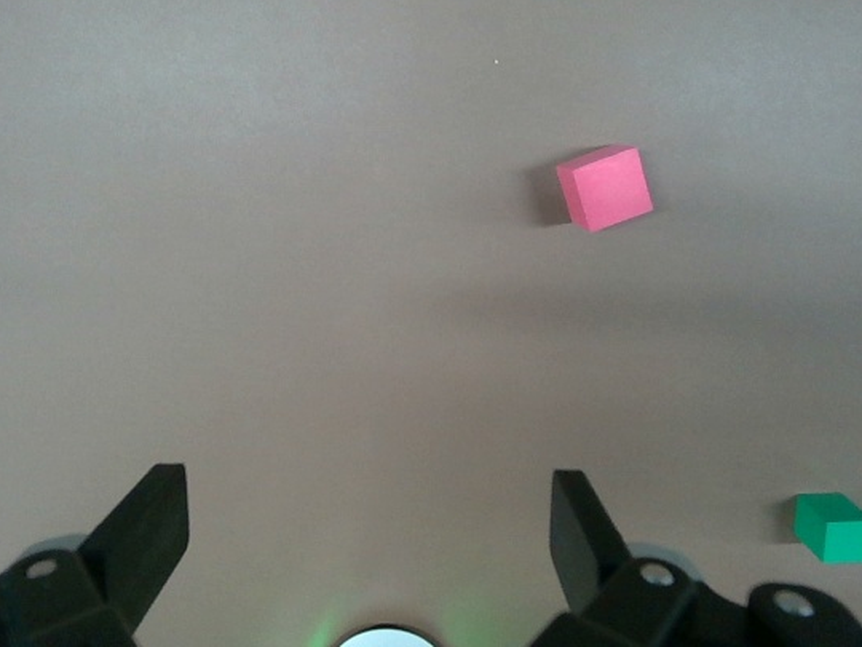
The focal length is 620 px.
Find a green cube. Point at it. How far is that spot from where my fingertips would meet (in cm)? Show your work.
Where the fingertips would meet: at (370, 504), depth ≈ 16.4 cm
Green cube: at (835, 527), depth ≈ 63.4 cm
Ahead = object depth - fingertip depth = 63.4 - 16.4 = 47.0 cm
Right of the fingertips ≈ 45.2 cm
Down from the fingertips ≈ 20.4 cm
Distance = sqrt(ahead^2 + right^2 + down^2) = sqrt(47.0^2 + 45.2^2 + 20.4^2) = 68.3 cm
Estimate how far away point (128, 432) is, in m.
0.662
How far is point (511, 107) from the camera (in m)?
0.586
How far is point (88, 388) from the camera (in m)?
0.650
